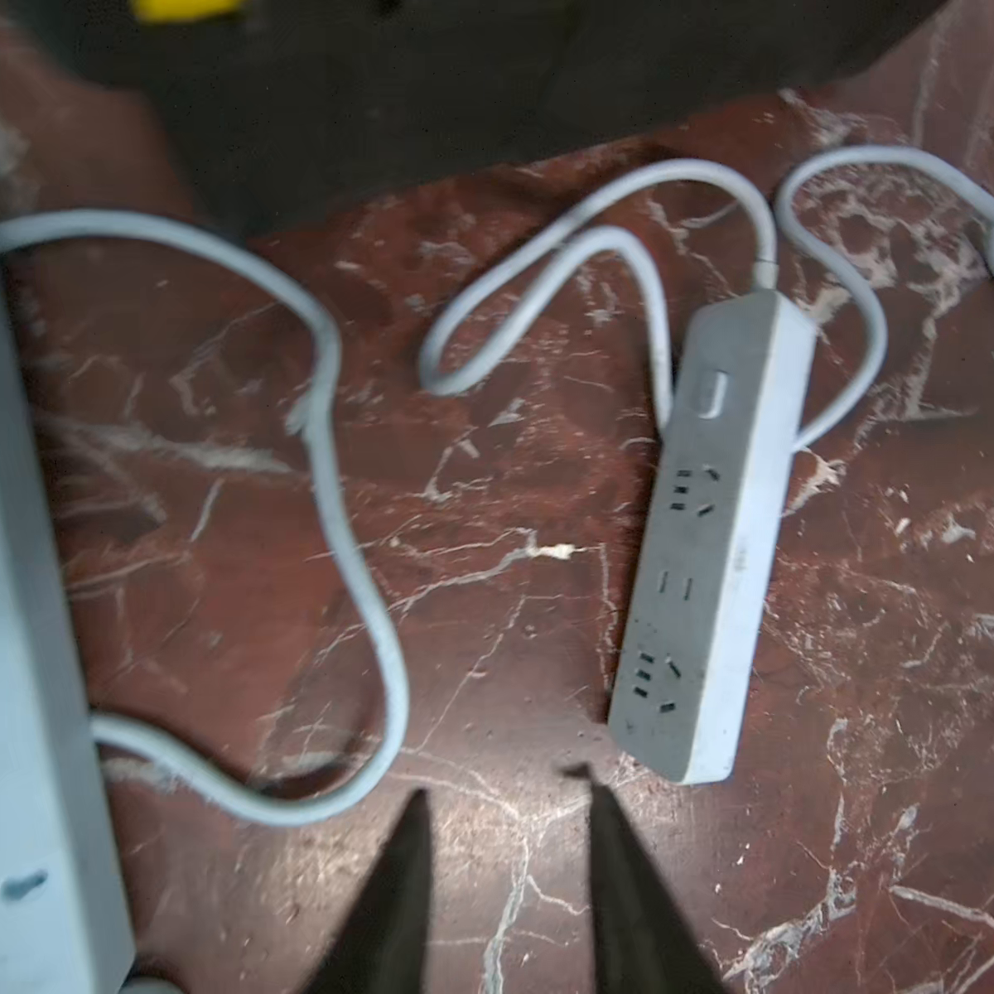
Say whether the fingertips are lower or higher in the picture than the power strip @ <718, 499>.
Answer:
The fingertips are lower in the picture.
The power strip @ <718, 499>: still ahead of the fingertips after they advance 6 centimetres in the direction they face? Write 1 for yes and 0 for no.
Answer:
1
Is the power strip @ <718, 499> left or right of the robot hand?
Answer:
I'd say right.
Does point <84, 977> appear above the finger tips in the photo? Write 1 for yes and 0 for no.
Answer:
0.
